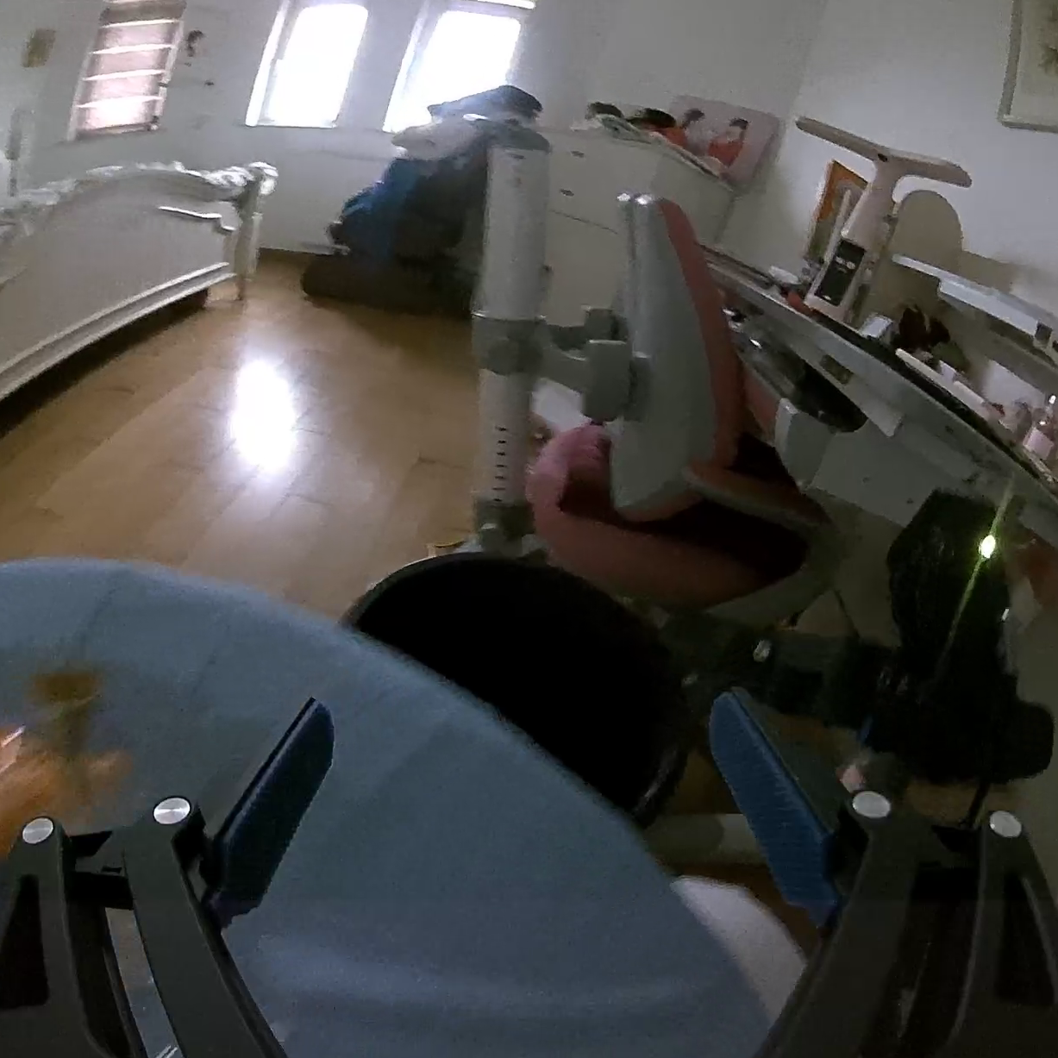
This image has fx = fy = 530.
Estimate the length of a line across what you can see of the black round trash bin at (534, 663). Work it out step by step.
Physical size ~ 26.7 cm
Opposite edges: (410, 563), (686, 753)
Apparent size = sqrt((686 - 410)**2 + (753 - 563)**2) = 335 px
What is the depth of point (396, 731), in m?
0.197
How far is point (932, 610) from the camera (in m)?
0.166
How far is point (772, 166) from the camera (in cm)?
162.5
